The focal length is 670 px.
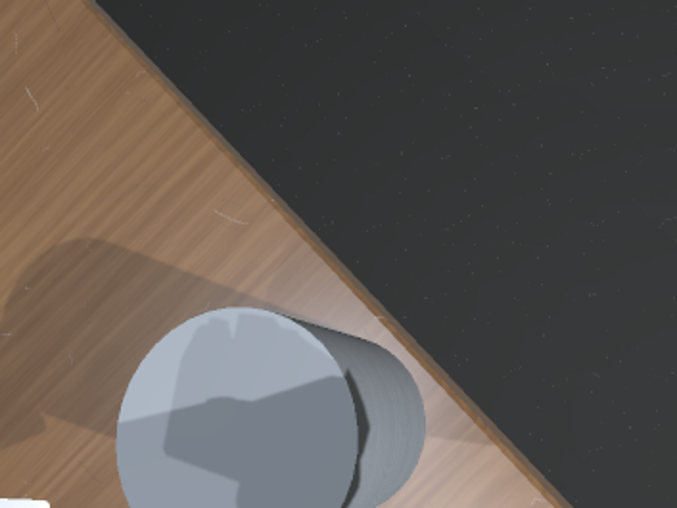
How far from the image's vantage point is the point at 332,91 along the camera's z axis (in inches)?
49.41

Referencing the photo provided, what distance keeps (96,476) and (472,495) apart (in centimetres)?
14.5

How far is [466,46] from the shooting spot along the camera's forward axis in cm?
118.9

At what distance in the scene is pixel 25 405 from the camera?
0.910 ft

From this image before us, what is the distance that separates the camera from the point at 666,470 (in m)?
0.948

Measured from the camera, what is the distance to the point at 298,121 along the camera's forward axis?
4.149 feet

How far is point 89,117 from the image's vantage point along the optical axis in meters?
0.296

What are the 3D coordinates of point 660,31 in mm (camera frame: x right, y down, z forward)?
(537, -370, 1086)

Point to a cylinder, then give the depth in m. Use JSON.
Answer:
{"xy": [263, 438], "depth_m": 0.156}

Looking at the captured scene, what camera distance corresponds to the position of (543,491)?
21.0 cm

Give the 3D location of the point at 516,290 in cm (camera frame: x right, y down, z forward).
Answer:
(29.5, 6.0, 107.3)

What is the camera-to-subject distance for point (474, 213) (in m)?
1.123

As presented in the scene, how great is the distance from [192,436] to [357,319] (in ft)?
0.300

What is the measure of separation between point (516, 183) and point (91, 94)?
91.0 centimetres
